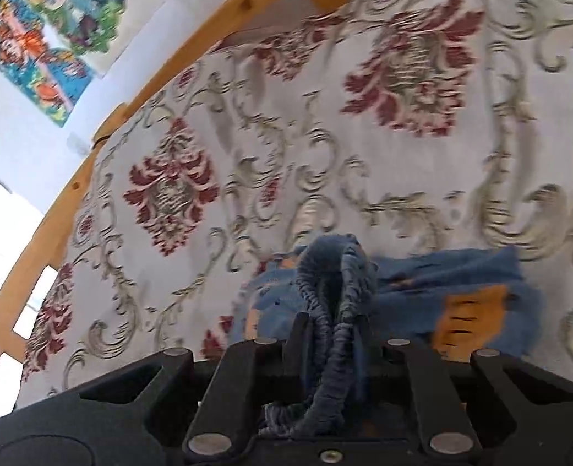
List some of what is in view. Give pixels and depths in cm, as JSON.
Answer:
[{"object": "pants", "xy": [464, 287], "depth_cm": 20.3}, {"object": "bedspread", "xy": [437, 94], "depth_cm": 31.6}]

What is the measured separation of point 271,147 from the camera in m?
0.502

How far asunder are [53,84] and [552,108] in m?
1.029

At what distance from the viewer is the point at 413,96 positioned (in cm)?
33.5

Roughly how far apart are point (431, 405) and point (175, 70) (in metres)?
0.739

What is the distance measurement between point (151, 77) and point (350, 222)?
64.9 cm

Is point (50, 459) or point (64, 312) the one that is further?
point (64, 312)

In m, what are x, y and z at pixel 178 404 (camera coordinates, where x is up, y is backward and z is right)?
(-0.035, -0.076, -0.023)

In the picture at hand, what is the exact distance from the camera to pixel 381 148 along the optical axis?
0.350 m

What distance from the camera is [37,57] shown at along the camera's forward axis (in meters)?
0.794

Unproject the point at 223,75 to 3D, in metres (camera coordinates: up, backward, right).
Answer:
(0.231, -0.569, -0.097)

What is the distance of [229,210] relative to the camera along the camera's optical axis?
0.473m

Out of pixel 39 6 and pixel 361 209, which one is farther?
pixel 39 6

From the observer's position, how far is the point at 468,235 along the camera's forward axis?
237 mm

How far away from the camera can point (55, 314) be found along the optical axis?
0.515 metres

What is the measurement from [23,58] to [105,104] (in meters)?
0.280

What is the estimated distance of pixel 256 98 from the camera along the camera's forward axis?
552 millimetres
